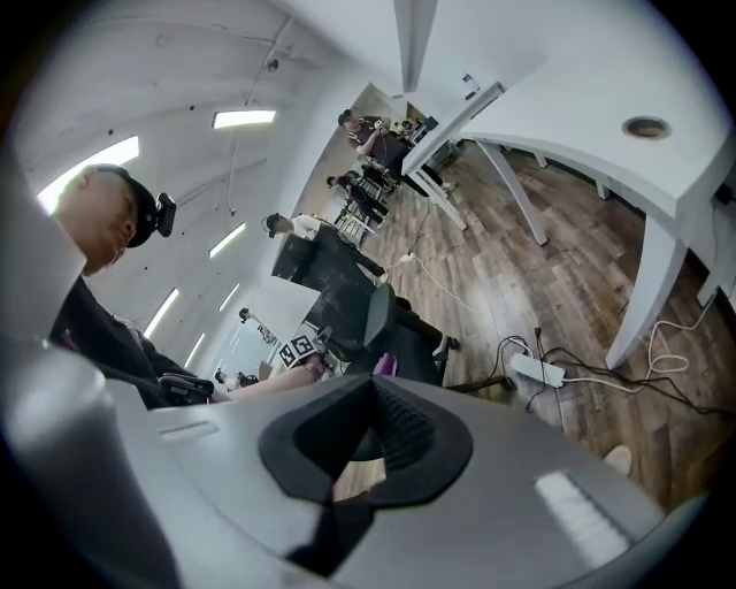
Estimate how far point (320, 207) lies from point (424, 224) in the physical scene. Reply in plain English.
It comes to 3.18 metres.
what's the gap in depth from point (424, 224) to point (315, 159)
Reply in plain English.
Close to 0.99 metres.
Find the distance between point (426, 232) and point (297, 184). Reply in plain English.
The distance is about 3.35 metres.
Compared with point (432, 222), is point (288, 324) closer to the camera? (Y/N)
Y
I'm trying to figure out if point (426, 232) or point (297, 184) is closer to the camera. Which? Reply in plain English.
The closer one is point (426, 232).
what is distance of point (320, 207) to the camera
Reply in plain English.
Point (320, 207) sits about 4.18 metres away.
